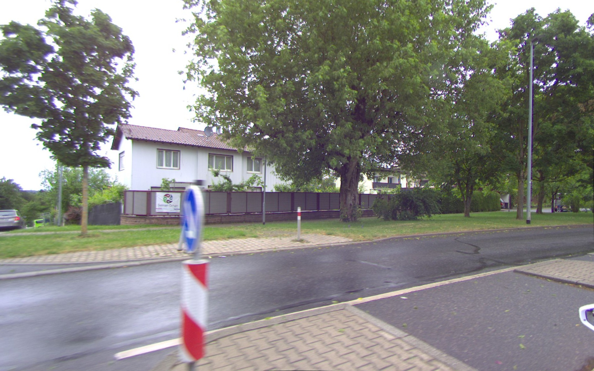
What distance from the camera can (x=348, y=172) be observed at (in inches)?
644

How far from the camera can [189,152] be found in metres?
27.3

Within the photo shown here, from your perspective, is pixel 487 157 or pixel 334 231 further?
pixel 487 157

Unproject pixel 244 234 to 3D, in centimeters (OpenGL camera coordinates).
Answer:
(-161, -132, -898)

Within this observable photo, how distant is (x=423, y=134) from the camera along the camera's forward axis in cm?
1564

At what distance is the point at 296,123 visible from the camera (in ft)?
47.0

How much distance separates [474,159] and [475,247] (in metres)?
14.9

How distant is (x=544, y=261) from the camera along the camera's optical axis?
20.3 ft

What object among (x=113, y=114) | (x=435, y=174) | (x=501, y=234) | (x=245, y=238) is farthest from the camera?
(x=435, y=174)

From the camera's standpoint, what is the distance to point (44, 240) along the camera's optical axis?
25.6ft

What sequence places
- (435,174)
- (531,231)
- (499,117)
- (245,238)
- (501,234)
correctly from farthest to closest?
(435,174)
(499,117)
(531,231)
(501,234)
(245,238)

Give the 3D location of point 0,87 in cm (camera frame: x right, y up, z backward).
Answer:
(-829, 266, -846)

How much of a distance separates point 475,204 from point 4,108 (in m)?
41.6

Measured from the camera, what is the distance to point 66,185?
31535mm

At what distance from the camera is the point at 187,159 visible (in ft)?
89.0

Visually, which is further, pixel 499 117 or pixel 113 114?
pixel 499 117

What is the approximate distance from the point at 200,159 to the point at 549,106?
1031 inches

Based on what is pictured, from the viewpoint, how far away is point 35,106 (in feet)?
28.7

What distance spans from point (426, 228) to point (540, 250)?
3265 millimetres

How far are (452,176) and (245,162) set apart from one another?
18950mm

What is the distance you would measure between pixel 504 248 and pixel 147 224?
14.3 m

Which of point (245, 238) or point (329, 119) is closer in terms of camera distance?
point (245, 238)

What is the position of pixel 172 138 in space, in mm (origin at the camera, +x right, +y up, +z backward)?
(-10802, 3994, -25931)
